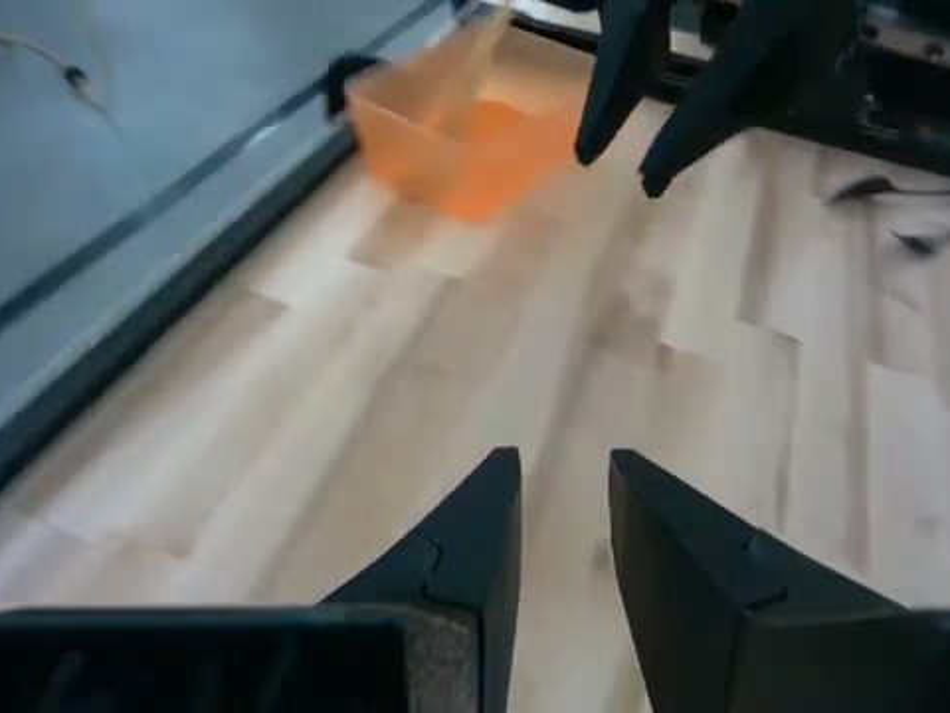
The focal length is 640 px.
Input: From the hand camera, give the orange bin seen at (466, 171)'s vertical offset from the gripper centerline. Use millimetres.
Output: up 29 millimeters
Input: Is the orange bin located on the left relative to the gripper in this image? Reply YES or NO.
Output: YES
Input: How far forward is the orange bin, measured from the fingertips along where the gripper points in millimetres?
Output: 355 millimeters
